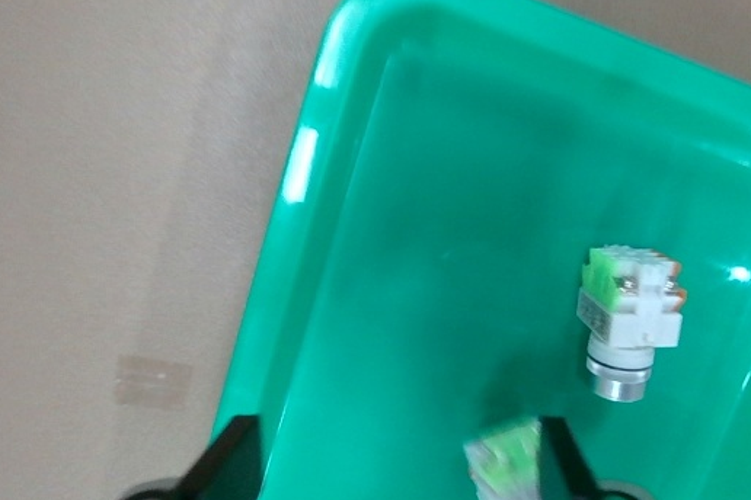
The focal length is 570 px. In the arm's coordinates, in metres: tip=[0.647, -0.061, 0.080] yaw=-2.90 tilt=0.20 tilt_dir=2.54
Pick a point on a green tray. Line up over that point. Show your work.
Green tray: at (488, 134)
Going straight down, the gripper lands at: (386, 321)
Gap right in the picture ≈ 0.045 m
Gap up in the picture ≈ 0.079 m
Picture right, in the arm's axes = (cos(yaw), sin(yaw)) = (cos(-2.90), sin(-2.90)) = (-0.971, -0.239)
Picture up, in the arm's axes = (-sin(yaw), cos(yaw)) = (0.239, -0.971)
Move = gap right × picture right + gap up × picture up = 0.045 × (-0.971, -0.239) + 0.079 × (0.239, -0.971) = (-0.025, -0.087) m
Target = tip + move = (0.647, -0.061) + (-0.025, -0.087) = (0.622, -0.148) m
Length of the move = √((-0.025)² + (-0.087)²) = 0.091 m
Lined up before moving (within 0.02 m)? 0.091 ≥ 0.02, so no
